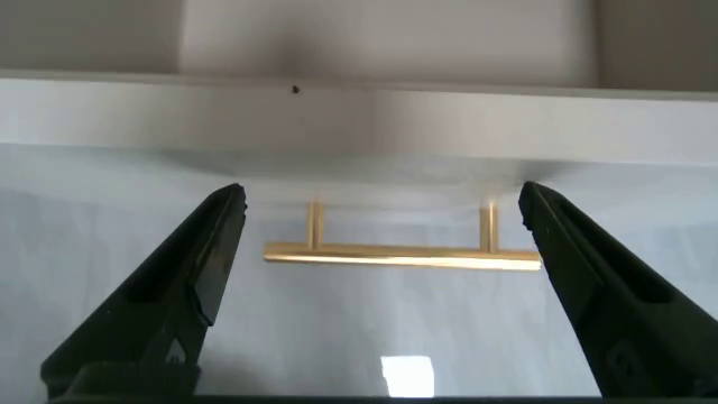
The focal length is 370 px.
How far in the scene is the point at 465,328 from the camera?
0.290 meters

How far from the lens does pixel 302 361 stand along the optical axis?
0.956 ft

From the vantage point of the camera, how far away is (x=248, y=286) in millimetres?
294

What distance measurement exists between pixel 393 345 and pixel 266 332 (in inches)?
4.00

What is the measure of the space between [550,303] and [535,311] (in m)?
0.013

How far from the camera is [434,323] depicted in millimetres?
291

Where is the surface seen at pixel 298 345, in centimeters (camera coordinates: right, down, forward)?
(-4.6, 11.5, 29.2)

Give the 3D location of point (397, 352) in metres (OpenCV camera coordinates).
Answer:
(0.033, 0.121, 0.291)

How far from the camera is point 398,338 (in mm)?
291

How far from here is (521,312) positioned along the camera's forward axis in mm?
290

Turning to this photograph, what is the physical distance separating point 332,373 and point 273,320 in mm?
63

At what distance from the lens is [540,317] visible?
28.9 cm

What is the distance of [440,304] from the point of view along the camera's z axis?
293 mm

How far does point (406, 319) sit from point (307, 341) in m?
0.080

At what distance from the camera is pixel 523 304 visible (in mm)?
290

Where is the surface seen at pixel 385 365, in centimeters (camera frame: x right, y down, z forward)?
(2.3, 13.1, 29.1)
